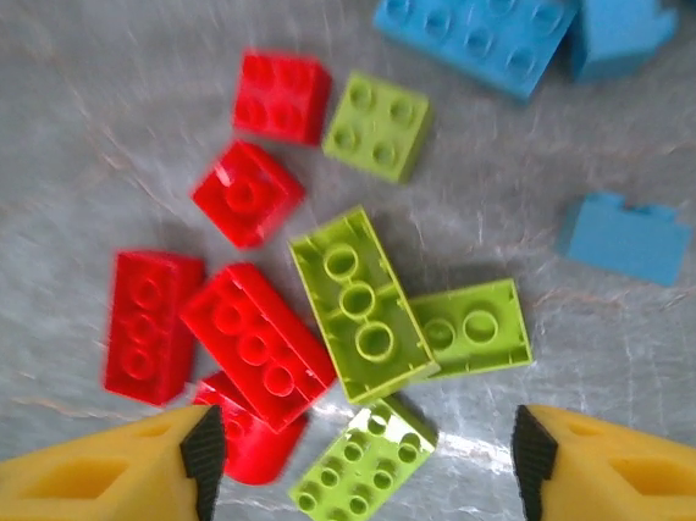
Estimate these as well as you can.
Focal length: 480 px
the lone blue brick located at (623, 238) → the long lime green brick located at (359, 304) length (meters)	0.09
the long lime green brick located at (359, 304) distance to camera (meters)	0.18
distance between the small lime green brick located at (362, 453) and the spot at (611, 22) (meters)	0.18
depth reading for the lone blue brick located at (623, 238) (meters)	0.14
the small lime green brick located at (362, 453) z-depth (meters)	0.19
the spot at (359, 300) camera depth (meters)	0.18
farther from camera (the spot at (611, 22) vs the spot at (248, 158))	spot at (248, 158)
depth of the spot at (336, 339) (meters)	0.17
